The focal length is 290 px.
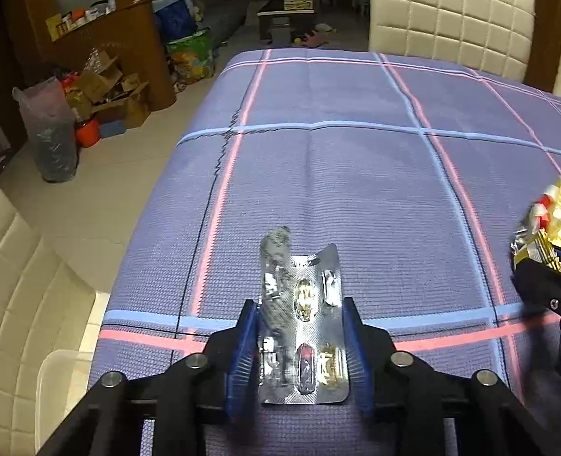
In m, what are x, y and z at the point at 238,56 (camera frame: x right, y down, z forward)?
(-0.065, -0.250, 0.365)

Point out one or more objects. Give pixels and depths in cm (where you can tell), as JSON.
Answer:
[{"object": "silver pill blister pack", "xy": [304, 327], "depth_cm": 11.2}, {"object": "clear plastic bin", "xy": [59, 389]}, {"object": "blue plaid tablecloth", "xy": [346, 177], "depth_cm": 18.1}]

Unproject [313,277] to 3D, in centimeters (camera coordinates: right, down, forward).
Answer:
(1.5, 2.2, 12.6)

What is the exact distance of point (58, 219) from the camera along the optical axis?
1.33 meters

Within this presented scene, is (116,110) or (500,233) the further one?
(116,110)

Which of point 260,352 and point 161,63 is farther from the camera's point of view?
point 161,63

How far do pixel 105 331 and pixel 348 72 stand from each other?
0.34 meters

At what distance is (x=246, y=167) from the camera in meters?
0.20

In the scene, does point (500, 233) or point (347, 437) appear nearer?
point (347, 437)

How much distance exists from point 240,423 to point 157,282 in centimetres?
8.5

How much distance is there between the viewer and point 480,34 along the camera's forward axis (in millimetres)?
396

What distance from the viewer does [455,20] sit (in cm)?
39.3

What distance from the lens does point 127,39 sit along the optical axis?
4.729 feet

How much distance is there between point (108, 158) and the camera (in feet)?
5.31

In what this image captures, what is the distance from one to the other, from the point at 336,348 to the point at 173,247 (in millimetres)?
105

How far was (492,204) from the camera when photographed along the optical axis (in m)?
0.16

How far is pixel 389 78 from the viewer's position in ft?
0.92

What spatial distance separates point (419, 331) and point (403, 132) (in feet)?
0.53
